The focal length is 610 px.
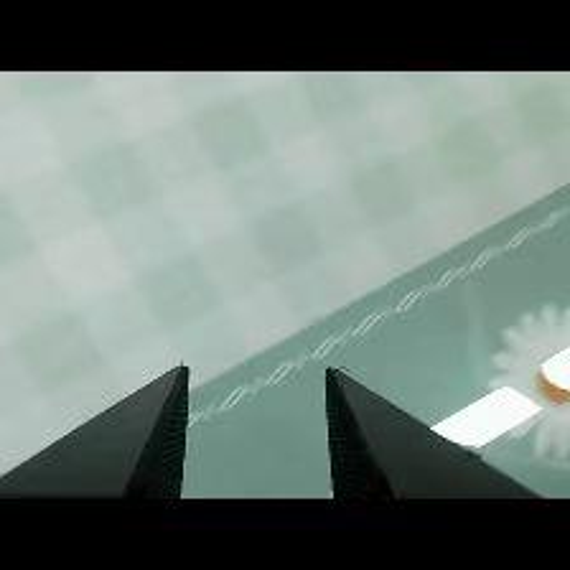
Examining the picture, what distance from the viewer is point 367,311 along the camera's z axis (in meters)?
0.407

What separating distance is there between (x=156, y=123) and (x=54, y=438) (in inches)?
7.60

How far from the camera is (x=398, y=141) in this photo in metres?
0.417

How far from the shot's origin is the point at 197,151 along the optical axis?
0.370 m

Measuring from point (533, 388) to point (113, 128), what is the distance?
1.124ft

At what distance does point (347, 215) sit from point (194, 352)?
0.134m

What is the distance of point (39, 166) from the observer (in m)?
0.340

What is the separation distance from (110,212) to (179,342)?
3.40 inches

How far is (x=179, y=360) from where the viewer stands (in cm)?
36.9

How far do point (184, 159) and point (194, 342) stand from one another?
111mm

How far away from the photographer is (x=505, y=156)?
17.45 inches

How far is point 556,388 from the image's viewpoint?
0.449 m

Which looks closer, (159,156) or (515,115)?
(159,156)

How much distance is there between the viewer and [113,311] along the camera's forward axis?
0.355 metres

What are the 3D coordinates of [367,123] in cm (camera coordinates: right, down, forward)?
(6.8, -11.5, 41.0)

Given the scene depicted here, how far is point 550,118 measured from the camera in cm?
45.8

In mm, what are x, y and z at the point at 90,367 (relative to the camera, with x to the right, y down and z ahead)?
(-101, 42, 353)

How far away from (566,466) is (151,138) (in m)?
0.385

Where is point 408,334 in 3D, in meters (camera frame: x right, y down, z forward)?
(0.097, 0.027, 0.416)
